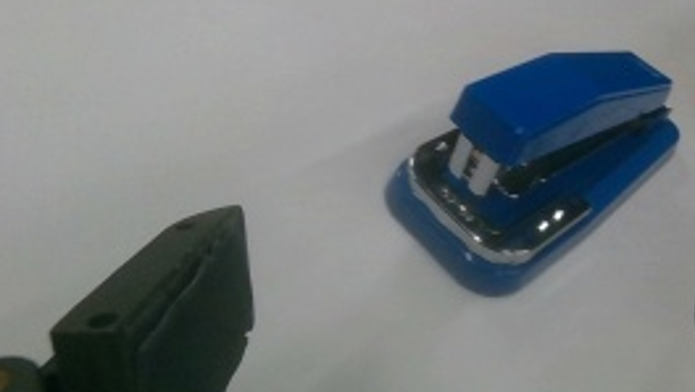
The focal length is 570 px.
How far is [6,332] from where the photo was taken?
15.4 centimetres

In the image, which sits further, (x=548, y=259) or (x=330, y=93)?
(x=330, y=93)

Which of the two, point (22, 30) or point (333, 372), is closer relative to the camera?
point (333, 372)

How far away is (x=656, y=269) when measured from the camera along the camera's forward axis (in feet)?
0.629

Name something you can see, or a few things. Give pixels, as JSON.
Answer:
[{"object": "stapler", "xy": [546, 161]}]

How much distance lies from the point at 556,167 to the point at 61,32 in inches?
7.50

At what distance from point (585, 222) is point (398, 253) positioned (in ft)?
0.220

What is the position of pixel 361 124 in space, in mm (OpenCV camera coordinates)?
(6, -27, 221)

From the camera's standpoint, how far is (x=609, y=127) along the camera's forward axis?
0.188m

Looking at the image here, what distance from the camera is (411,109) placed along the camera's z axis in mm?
231

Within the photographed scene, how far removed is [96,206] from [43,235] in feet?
0.052

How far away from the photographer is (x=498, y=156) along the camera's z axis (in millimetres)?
153

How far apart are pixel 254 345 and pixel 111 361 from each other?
95 millimetres

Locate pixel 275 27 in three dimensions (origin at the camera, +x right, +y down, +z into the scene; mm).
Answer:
(-30, -73, 254)

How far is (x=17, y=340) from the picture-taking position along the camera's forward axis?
0.153 m

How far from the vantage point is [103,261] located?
170 millimetres

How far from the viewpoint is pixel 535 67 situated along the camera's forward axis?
16.6cm

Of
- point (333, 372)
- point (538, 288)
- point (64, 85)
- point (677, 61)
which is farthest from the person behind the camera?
point (677, 61)
